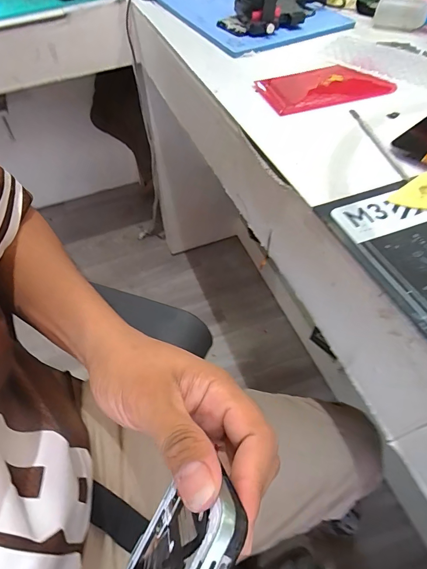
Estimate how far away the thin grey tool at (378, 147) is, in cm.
36.8
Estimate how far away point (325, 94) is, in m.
0.442
